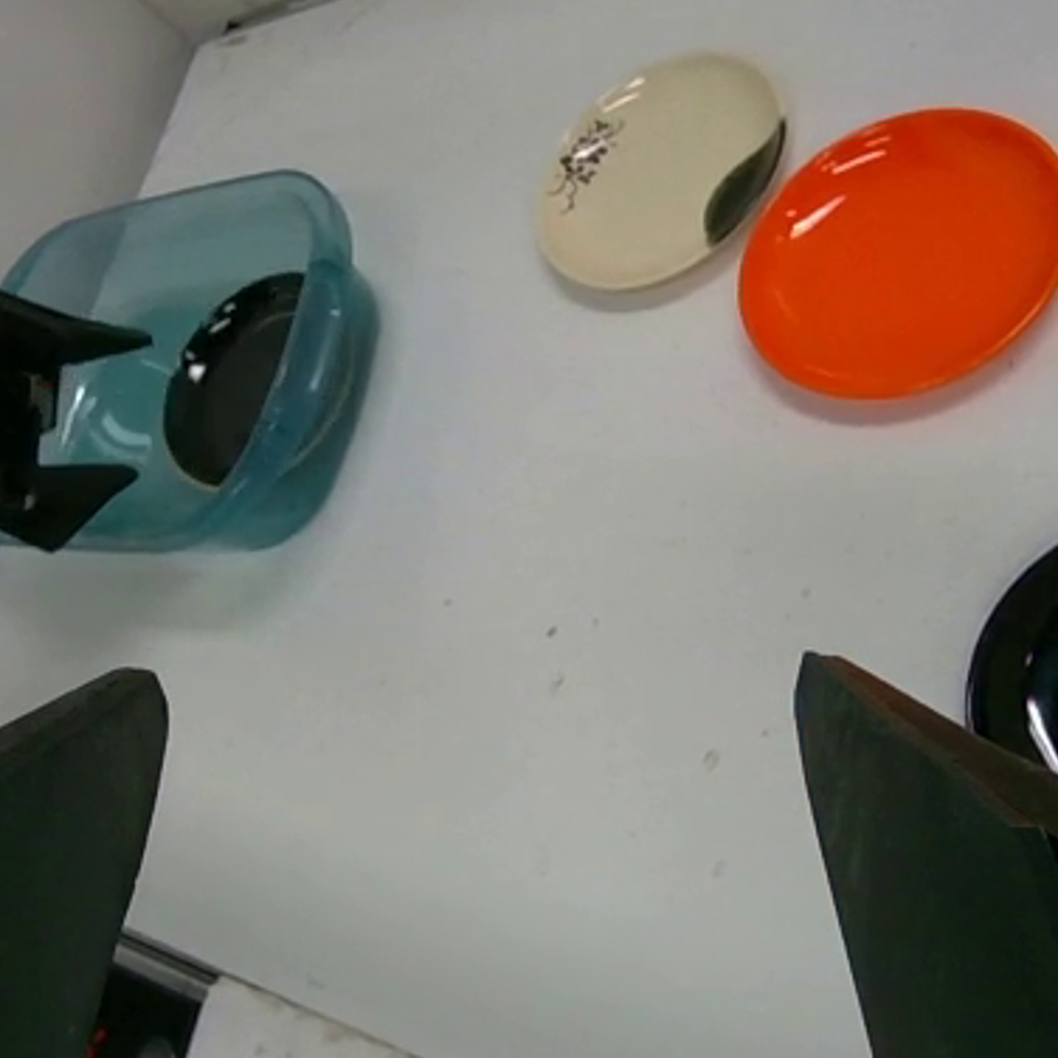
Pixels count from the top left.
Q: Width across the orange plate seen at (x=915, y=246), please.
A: 0.149 m.
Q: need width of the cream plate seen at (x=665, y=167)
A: 0.148 m.
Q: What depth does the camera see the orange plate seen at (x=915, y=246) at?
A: 0.509 m.
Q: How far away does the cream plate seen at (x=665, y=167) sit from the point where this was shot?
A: 0.614 m.
